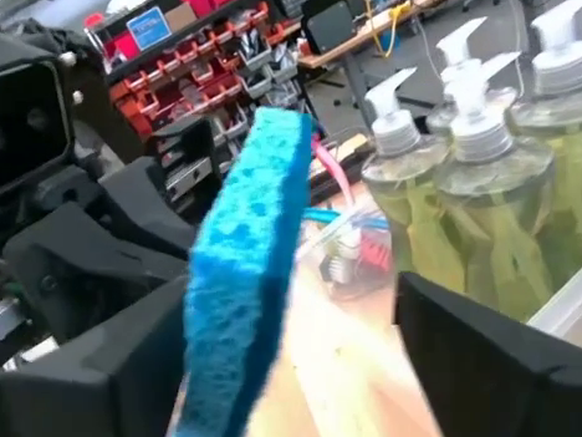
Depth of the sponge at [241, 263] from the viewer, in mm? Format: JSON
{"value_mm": 62}
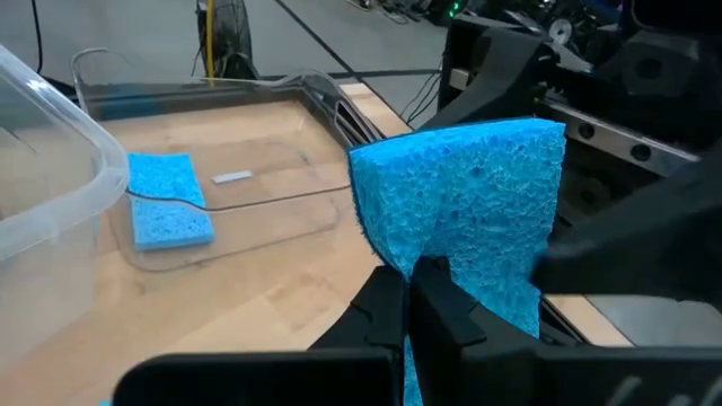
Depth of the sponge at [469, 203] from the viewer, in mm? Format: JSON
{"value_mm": 99}
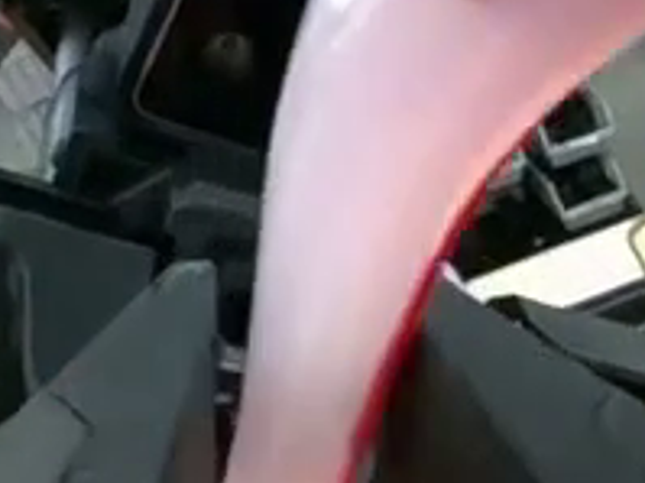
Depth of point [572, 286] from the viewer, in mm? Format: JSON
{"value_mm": 739}
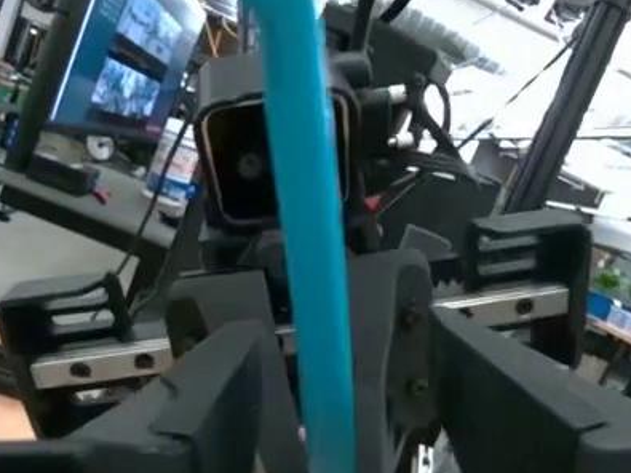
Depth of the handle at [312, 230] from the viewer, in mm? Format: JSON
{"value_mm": 73}
